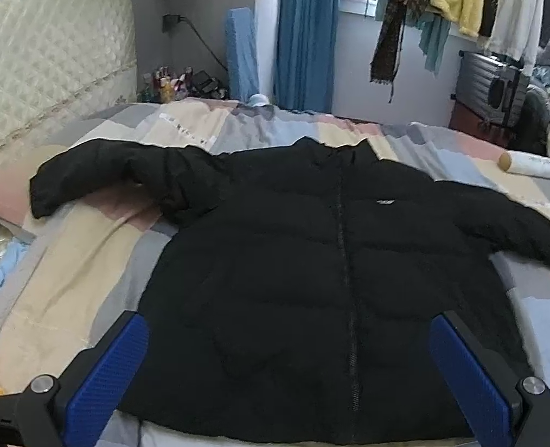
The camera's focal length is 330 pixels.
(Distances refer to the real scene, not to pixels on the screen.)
Going straight from the spot at pixel (514, 249) to the spot at pixel (276, 100) covers 79.1 inches.
The range from the camera to the spot at pixel (232, 114) is 41.7 inches.
In the real scene, the spot at pixel (45, 104) and the spot at pixel (232, 114) are separated by 23.7 inches, point to point.
Between the spot at pixel (314, 161) and the spot at pixel (276, 100), the one lying at greater depth is the spot at pixel (276, 100).
